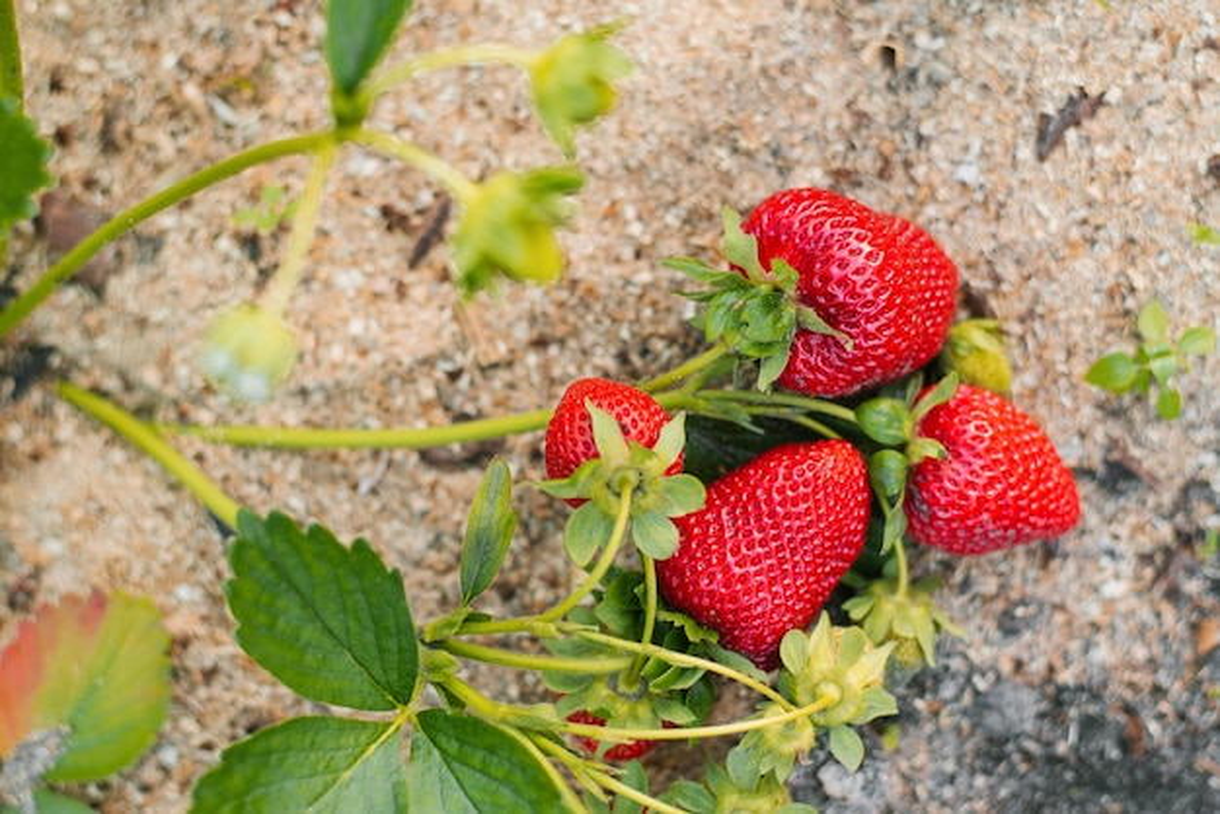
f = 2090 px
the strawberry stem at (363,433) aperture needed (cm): 0.3
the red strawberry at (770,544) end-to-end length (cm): 3.8
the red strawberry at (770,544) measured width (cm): 2.7
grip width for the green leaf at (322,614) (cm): 2.5
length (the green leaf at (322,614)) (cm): 3.7
